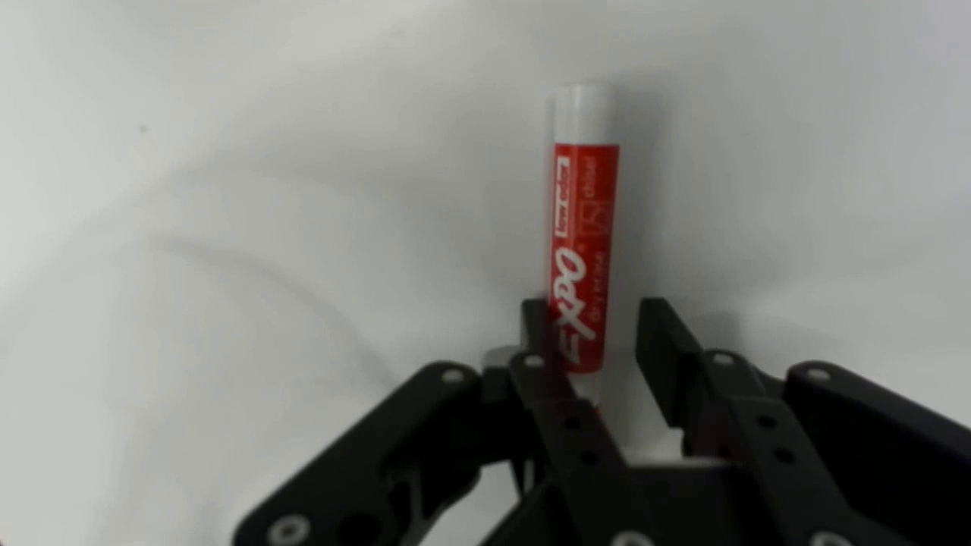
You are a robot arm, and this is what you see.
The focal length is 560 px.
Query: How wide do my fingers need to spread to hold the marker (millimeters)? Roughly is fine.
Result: 16 mm.
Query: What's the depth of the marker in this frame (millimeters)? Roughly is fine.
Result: 145 mm.
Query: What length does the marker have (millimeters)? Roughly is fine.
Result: 77 mm.
